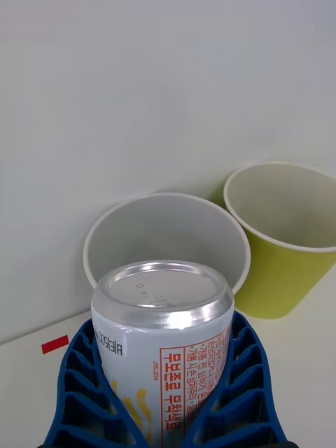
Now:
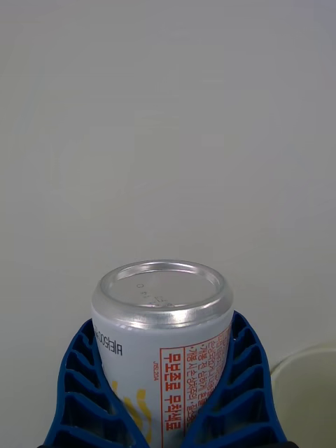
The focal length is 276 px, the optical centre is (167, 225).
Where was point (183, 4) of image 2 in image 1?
out of view
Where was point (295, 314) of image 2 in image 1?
[254, 133]
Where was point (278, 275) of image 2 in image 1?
[245, 99]
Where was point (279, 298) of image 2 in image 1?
[244, 118]
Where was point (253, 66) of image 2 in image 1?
out of view
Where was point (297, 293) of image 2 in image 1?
[258, 116]
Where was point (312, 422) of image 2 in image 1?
[256, 210]
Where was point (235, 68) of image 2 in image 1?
out of view
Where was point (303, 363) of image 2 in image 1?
[256, 170]
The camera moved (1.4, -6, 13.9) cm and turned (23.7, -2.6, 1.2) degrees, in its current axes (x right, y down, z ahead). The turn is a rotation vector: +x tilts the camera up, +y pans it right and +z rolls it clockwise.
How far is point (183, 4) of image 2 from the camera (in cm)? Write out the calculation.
Match in image 1: out of view, so can't triangulate
Estimated depth ≈ 20.8 cm
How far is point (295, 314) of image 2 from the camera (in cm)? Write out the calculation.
Match in image 1: (254, 133)
Lens distortion: small
Corrected for the turn = (254, 133) rotated by (-23.7, 2.6, -1.2) degrees = (263, 248)
Parallax in y = 248 − 314 = -66 px
Pixels from centre = 248 − 225 = 23 px
Depth = (focal length × move down − pixels from centre × move ahead) ÷ parallax = (276 × (-6) − 23 × 13.9) ÷ (-66) = (-1656 − 319.7) ÷ (-66) = -1975.7 ÷ (-66) = 29.9 cm
